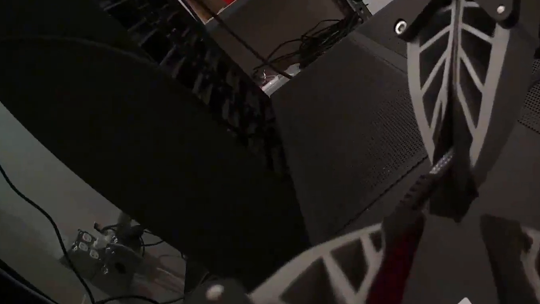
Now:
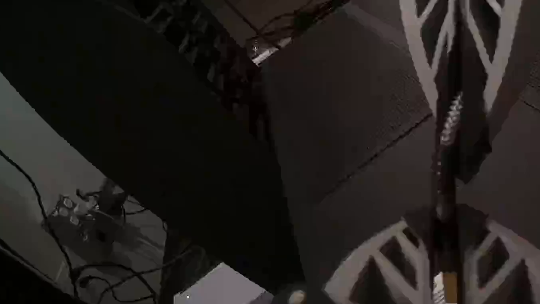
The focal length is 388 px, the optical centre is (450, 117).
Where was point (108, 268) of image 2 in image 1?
[130, 300]
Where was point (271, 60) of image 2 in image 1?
[281, 91]
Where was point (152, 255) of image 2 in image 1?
[173, 285]
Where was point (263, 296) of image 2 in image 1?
out of view
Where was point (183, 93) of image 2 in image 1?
[200, 133]
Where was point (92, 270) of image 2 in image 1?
[114, 302]
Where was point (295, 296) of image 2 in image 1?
on the gripper
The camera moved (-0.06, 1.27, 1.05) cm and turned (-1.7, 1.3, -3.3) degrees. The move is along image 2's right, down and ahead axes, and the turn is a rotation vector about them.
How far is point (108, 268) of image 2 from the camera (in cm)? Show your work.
In image 1: (130, 300)
Lens distortion: too large to triangulate
Depth by eye ≈ 92.7 cm
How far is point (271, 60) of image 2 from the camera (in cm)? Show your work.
In image 1: (281, 91)
Lens distortion: small
With the camera's turn undone = (281, 91) rotated by (1.7, -1.3, 3.3) degrees = (272, 69)
Disparity in y = 69 - 60 = 9 px, too small to triangulate
Depth by eye ≈ 56.8 cm
